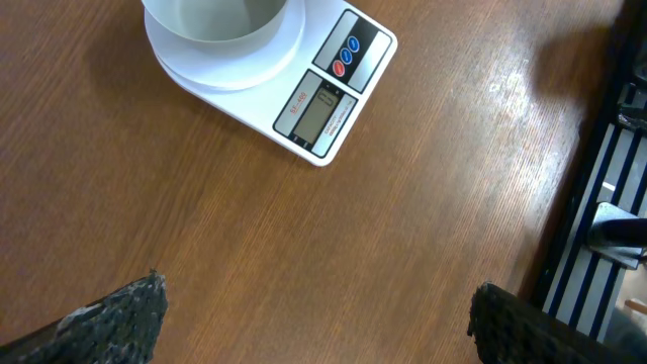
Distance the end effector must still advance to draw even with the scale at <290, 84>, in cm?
Projected onto the approach axis, the distance from the fingertips to the scale at <290, 84> comes to 24.0 cm.
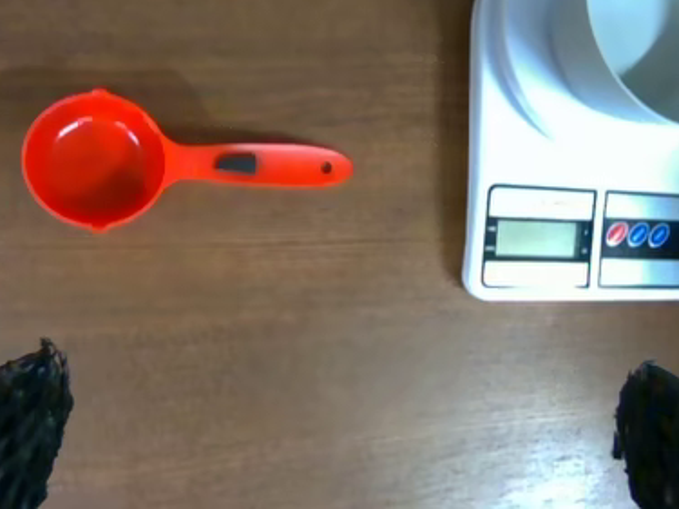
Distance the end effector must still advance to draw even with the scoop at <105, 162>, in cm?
Projected onto the approach axis, the distance from the fingertips to the scoop at <105, 162> comes to 18.2 cm.
